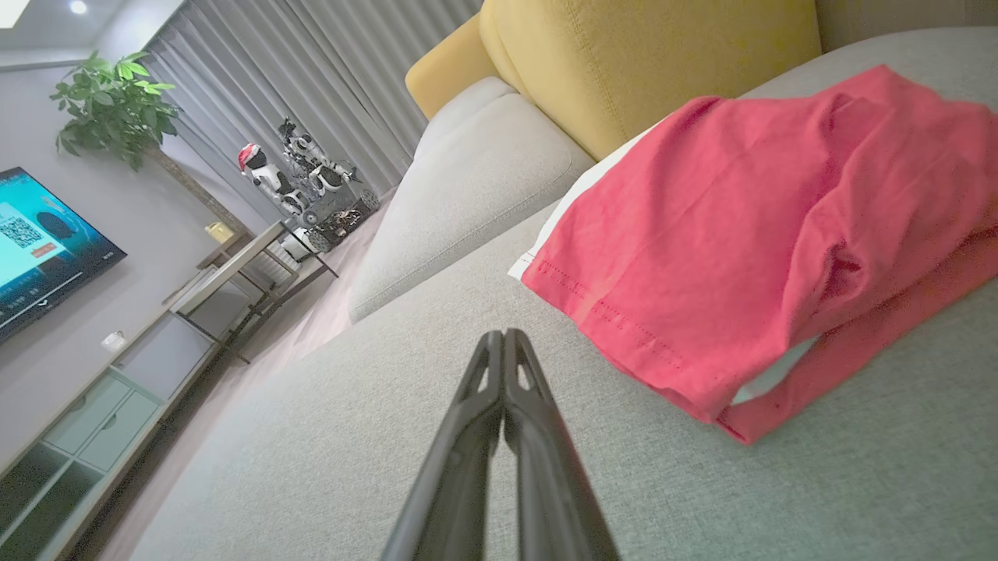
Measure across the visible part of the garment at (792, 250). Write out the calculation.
Actual size ≈ 16.3 cm
Endpoints: (690, 101), (868, 360)
Size in the image = √((868 − 690)² + (360 − 101)²) = 314 px
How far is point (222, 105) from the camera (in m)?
3.342
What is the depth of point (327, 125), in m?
3.505
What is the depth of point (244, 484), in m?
0.391
